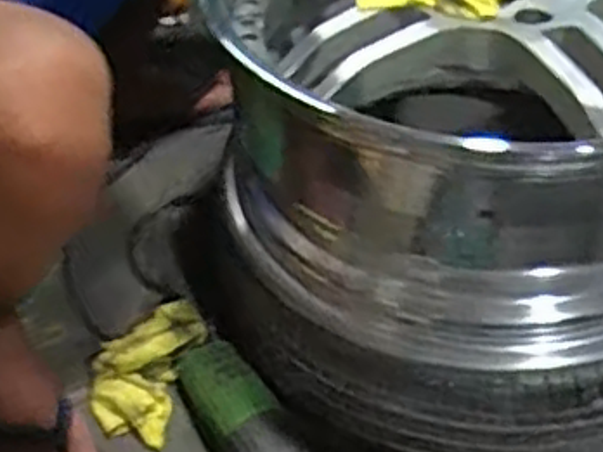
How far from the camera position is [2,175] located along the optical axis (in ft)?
2.052

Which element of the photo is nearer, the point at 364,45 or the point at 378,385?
the point at 364,45

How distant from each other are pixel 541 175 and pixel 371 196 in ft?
0.547

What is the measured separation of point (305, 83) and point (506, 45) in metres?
0.177

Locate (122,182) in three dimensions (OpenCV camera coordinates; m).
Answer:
(-0.234, -0.057, 1.314)

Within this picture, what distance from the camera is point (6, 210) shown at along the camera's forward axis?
0.675m

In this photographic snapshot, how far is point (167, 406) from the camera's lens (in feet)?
3.084

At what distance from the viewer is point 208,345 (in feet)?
3.037

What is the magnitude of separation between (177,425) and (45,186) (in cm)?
37.6

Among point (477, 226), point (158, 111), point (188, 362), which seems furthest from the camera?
point (158, 111)

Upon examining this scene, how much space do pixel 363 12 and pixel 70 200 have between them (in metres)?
0.273

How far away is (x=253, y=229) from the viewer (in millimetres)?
923

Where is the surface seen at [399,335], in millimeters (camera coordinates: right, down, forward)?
(84, 93, 853)

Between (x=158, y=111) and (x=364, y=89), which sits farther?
(x=158, y=111)

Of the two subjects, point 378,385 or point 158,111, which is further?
point 158,111

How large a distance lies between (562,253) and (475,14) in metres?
0.198

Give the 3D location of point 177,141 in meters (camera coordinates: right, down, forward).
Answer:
(-0.162, -0.112, 1.312)

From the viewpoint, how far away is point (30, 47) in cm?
58.7

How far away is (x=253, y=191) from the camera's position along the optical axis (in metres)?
0.910

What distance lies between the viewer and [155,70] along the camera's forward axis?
1.190 metres

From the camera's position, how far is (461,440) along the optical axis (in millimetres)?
821

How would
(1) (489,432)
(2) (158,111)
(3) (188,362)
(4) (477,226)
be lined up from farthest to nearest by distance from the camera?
(2) (158,111) → (3) (188,362) → (1) (489,432) → (4) (477,226)

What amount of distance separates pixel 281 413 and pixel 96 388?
7.31 inches
